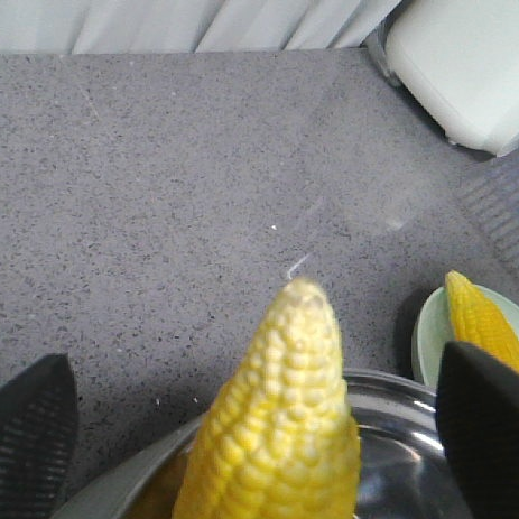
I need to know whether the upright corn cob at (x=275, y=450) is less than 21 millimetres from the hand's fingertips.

No.

